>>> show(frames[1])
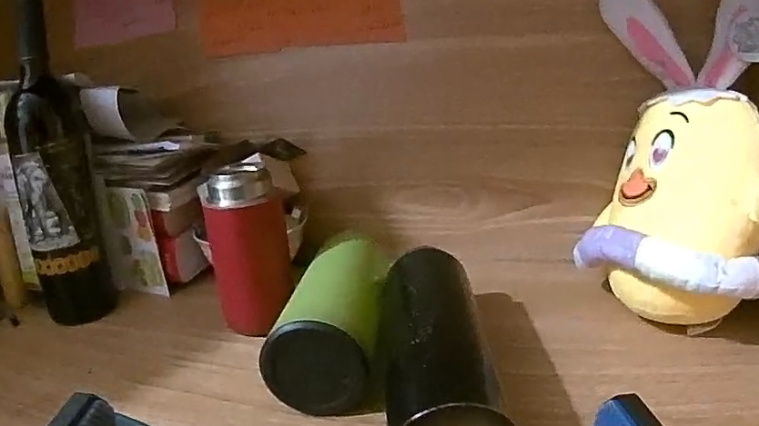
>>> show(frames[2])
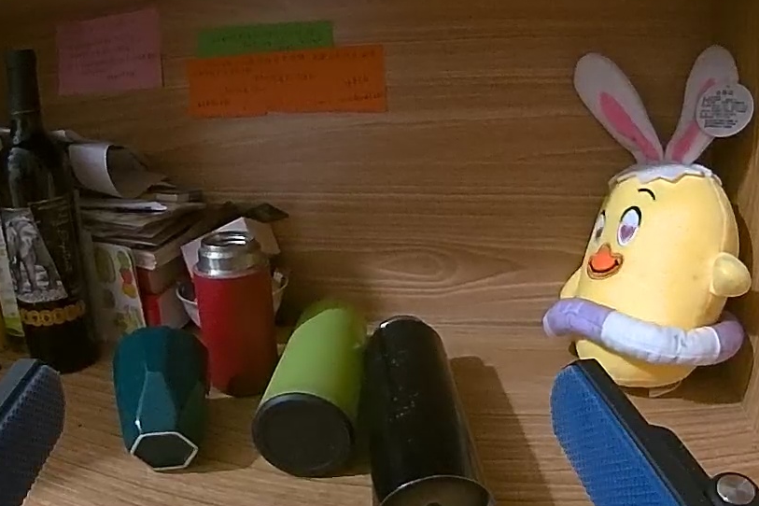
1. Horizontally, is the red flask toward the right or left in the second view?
left
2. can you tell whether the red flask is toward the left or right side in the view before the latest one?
left
